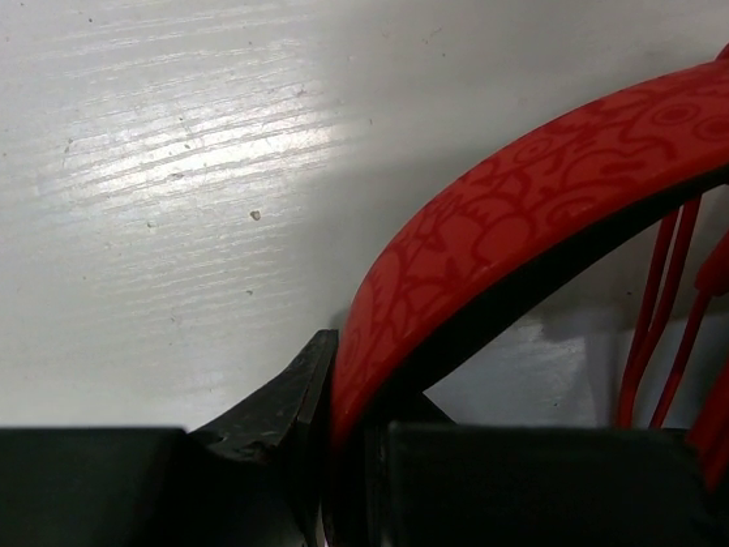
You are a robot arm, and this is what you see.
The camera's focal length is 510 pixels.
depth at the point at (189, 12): 13cm
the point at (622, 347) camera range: 16cm
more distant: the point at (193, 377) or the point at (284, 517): the point at (193, 377)
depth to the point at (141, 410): 16cm
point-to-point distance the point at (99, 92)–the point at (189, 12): 3cm
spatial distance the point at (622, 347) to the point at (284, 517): 13cm
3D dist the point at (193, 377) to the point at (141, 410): 2cm
